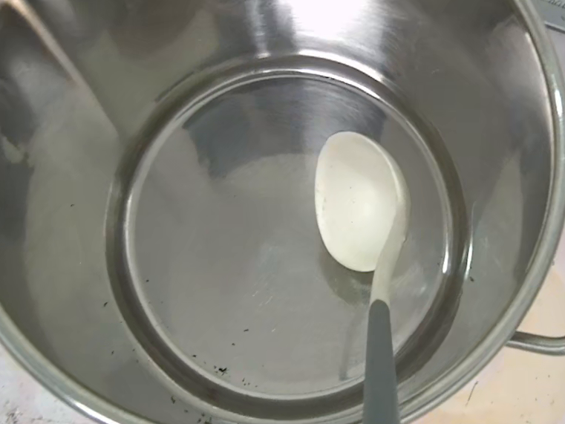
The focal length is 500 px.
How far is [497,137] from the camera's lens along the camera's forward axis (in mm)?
281

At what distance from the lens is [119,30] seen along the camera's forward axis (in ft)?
1.04

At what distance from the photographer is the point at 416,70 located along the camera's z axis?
13.59 inches

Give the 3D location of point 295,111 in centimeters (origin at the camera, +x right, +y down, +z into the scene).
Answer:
(1.4, -7.2, 40.2)

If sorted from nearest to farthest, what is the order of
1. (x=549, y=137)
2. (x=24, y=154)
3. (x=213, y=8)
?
1. (x=549, y=137)
2. (x=24, y=154)
3. (x=213, y=8)

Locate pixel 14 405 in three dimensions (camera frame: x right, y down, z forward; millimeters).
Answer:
(-172, 121, 362)

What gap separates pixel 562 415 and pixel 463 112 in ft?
0.71

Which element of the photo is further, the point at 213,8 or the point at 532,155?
the point at 213,8

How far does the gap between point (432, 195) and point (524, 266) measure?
6.96 inches

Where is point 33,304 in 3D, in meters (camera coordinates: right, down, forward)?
(-0.102, 0.038, 0.235)

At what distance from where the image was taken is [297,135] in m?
0.40

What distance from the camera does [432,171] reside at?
14.84 inches

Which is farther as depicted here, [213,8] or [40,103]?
[213,8]

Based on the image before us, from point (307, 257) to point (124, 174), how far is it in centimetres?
14.1

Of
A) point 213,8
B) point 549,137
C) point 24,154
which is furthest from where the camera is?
point 213,8

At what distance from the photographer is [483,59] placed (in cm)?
27.1

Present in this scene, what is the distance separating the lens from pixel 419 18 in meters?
0.30

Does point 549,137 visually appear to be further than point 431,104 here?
No

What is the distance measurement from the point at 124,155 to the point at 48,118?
0.315ft

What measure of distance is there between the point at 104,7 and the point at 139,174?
0.12m

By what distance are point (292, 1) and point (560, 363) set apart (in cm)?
30.5

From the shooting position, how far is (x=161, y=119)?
39.9 centimetres

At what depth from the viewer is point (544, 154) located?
217mm
